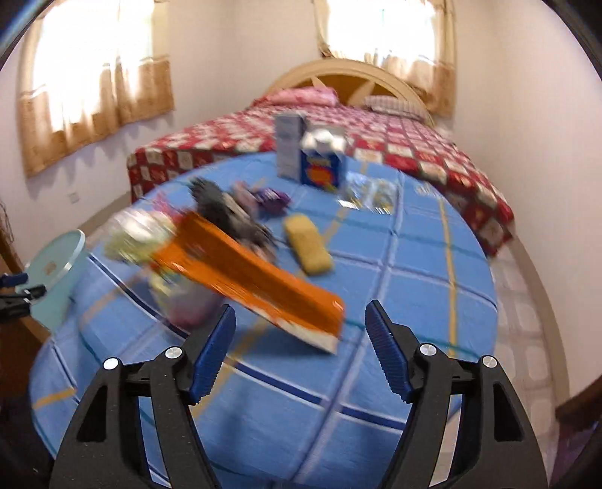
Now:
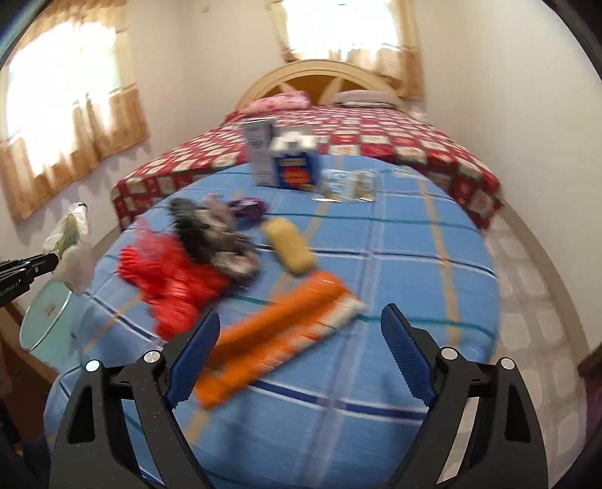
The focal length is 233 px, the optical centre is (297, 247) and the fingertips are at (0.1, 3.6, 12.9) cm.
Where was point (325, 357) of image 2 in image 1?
[331, 361]
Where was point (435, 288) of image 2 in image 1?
[438, 309]
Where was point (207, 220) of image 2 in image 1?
[231, 207]
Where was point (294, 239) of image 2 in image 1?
[314, 239]
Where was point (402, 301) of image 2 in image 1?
[406, 317]
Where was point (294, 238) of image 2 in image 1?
[313, 238]
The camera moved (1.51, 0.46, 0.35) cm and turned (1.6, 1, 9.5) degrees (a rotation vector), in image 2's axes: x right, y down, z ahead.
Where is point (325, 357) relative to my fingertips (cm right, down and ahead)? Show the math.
Same point in image 1: (331, 361)
Lens distortion: too large to triangulate
Depth ≈ 14.9 cm
Right of the camera ≈ 1.9 cm
Down from the camera ≈ 7.7 cm
Offset = (right, down, depth) − fingertips = (1.9, 7.7, 14.9) − (0.1, 3.6, 12.9) = (1.8, 4.1, 2.0) cm
Between the fingers? no
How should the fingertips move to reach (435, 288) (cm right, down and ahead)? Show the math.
Same point in image 1: (438, 309)
Lens distortion: too large to triangulate
Depth ≈ 18.1 cm
Right of the camera ≈ 12.4 cm
Down from the camera ≈ 3.7 cm
Offset = (right, down, depth) − fingertips = (12.4, 3.7, 18.1) − (0.1, 3.6, 12.9) = (12.3, 0.1, 5.2) cm
Between the fingers? no
